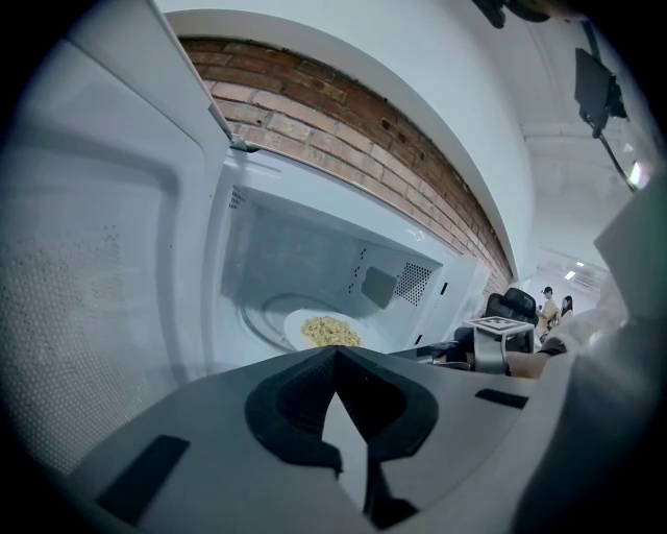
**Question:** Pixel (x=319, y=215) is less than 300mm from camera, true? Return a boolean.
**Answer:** true

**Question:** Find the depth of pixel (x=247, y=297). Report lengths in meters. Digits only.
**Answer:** 0.275

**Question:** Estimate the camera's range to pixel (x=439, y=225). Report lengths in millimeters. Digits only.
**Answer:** 624

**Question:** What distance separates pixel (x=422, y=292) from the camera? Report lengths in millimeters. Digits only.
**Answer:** 245

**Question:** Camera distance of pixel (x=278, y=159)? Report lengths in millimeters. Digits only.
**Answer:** 103

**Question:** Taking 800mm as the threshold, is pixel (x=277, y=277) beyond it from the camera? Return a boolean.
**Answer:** false

